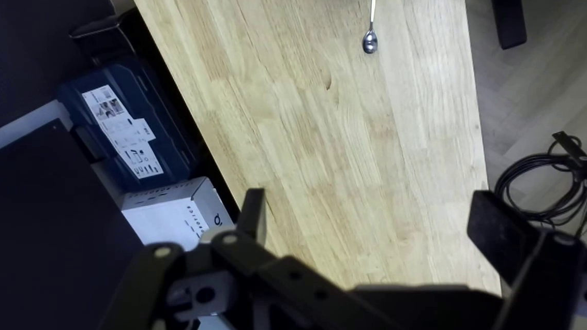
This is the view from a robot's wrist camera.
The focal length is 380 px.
<question>Estimate depth: the surface at (241, 39). (in inches)</question>
<answer>25.7 inches</answer>
<question>Give the range difference of the surface at (454, 216) relative to the surface at (128, 285). (in inches)</question>
<answer>26.3 inches</answer>
<question>Which is closer to where the photo was taken from, the surface at (133, 69) or the surface at (542, 84)?</question>
<answer>the surface at (133, 69)</answer>
<question>Say the depth of the surface at (253, 263). (in inches)</question>
<answer>4.1 inches</answer>
